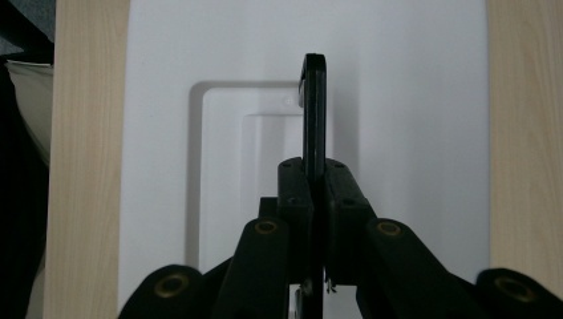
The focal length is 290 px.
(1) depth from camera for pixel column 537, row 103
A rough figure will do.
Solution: Estimated at 29 cm.
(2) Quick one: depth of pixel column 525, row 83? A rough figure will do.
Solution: The depth is 29 cm.
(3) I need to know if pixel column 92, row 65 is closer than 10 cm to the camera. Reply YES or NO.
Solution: NO
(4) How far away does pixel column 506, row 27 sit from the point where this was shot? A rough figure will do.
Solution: I'd estimate 29 cm.
